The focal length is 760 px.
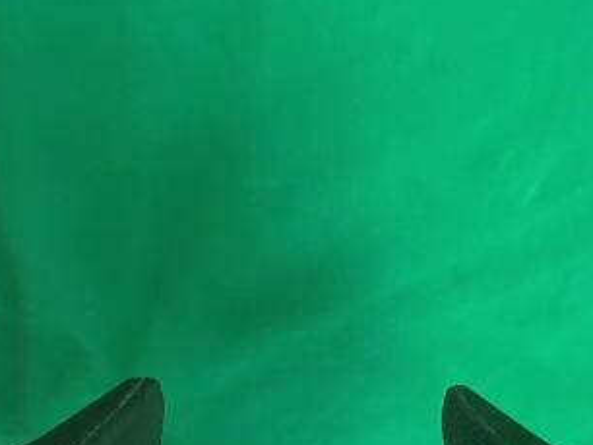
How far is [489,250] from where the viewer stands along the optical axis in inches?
6.74

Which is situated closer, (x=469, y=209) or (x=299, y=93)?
(x=299, y=93)

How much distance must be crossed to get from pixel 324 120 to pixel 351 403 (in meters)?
0.08

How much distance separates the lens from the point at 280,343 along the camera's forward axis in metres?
0.17

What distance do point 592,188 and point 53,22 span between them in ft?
0.38

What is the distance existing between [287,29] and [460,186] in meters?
0.05

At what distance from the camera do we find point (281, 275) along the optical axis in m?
0.16

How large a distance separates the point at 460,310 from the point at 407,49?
6.6 cm

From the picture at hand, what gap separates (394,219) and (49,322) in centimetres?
7.5

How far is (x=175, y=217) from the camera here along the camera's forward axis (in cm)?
15.1

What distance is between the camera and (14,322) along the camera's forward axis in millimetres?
156

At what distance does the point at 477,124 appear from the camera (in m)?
0.15

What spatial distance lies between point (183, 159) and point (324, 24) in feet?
0.12

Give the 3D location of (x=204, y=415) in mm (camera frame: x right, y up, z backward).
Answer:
(-22, -46, -179)

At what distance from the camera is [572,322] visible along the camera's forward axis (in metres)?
0.19

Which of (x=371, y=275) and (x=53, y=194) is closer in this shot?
(x=53, y=194)

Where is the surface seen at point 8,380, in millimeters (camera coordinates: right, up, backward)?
(-63, -34, -163)

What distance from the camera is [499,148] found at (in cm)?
15.7

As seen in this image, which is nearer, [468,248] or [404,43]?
[404,43]

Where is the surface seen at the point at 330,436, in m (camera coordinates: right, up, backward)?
(0.009, -0.055, -0.192)

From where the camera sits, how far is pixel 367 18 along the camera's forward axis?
138 millimetres
